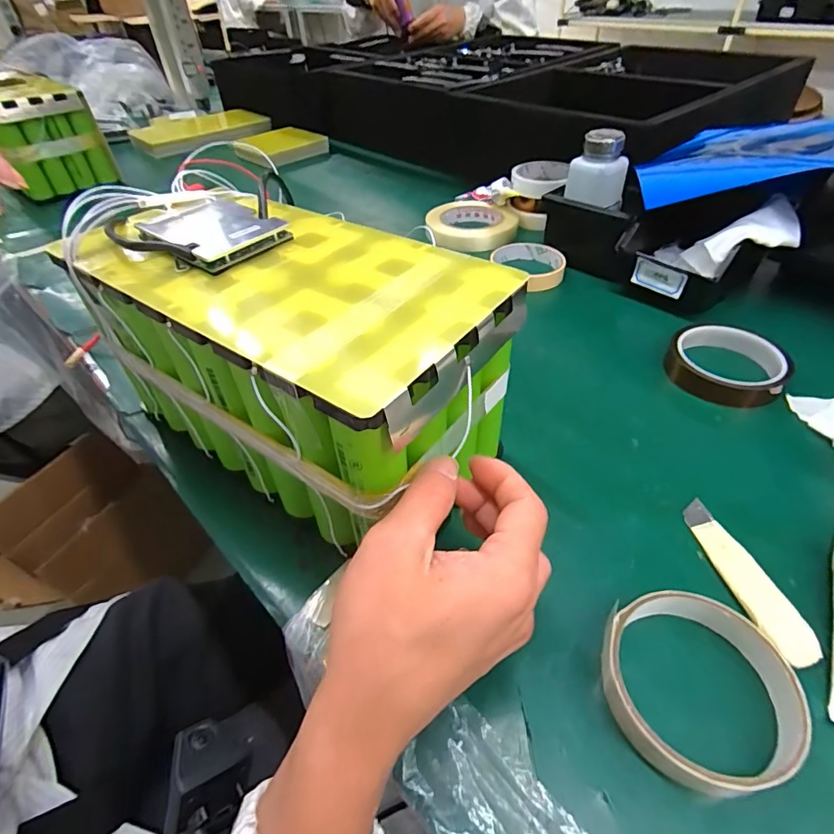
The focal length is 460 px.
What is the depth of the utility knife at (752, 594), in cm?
27.0
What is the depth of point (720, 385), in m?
0.385
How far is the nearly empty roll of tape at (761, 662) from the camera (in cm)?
22.3
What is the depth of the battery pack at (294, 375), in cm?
29.7
